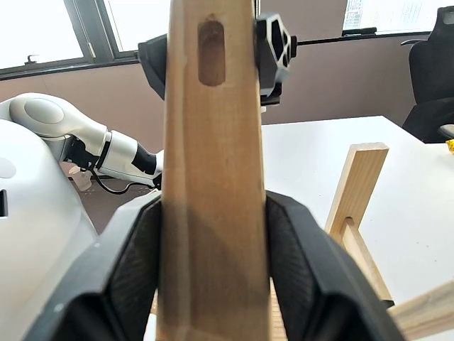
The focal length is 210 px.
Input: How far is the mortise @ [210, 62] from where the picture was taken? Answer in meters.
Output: 0.094 meters
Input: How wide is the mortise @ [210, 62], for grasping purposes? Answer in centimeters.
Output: 1.2 centimeters
